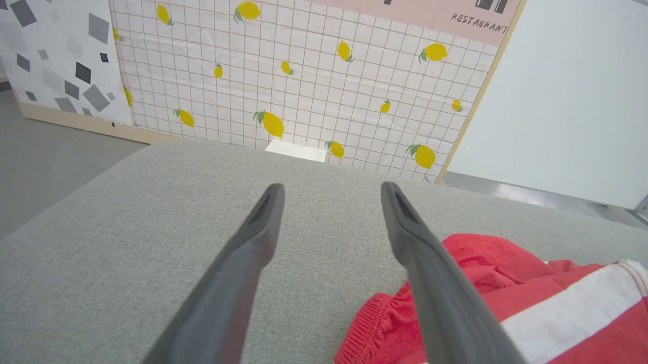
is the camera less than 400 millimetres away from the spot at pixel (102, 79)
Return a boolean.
False
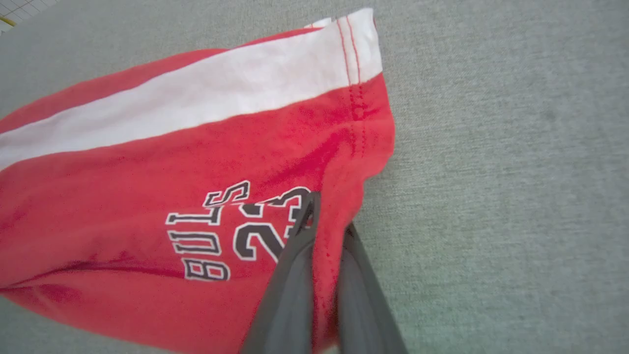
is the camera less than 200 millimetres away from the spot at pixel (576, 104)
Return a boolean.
True
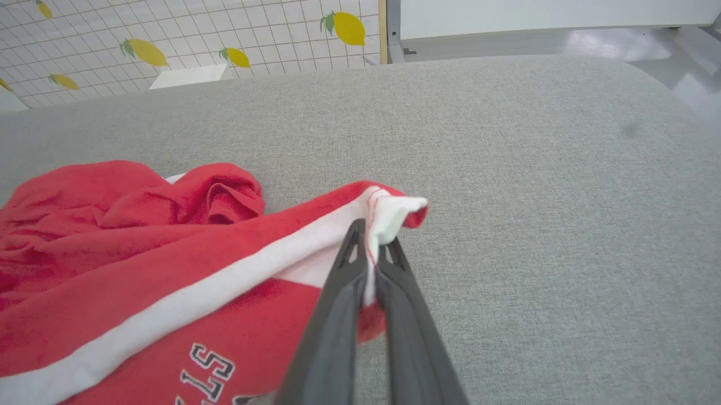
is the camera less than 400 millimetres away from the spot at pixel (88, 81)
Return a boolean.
False
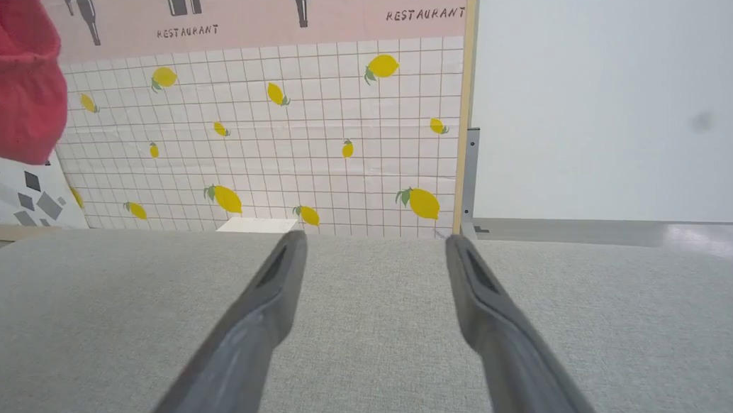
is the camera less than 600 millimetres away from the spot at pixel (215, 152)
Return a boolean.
False
